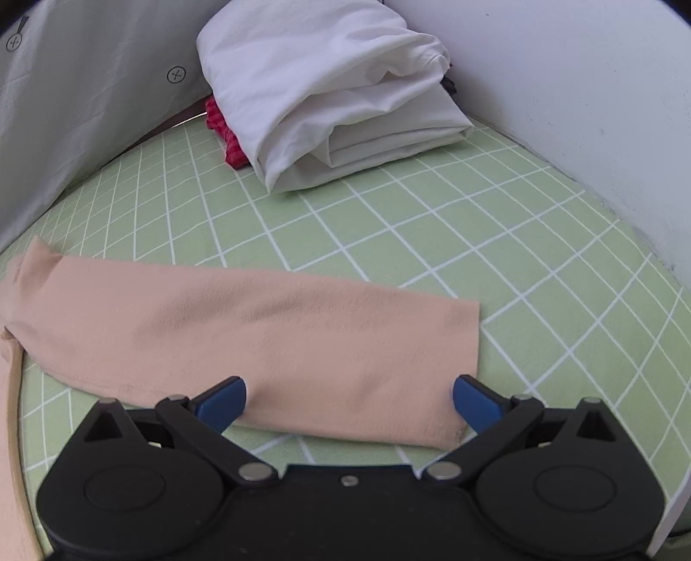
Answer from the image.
The camera depth at pixel (362, 326) is 179 mm.
The straight-line distance between the folded white cloth @ (337, 86) and the outstretched sleeve @ (259, 328) is 194 mm.
From where the picture was taken, the outstretched sleeve @ (259, 328) is about 182 mm away.
In the comparison between the folded white cloth @ (337, 86) and pixel (410, 400), the closer to the camera is pixel (410, 400).
The camera's distance to the white wall @ (583, 108) comes out to 203 mm.
In the comparison between pixel (187, 61) and pixel (226, 86), the closer to the camera is pixel (226, 86).
Pixel (105, 387) sits 158 mm from the camera.
The camera sees pixel (101, 290) at a depth of 213 mm.
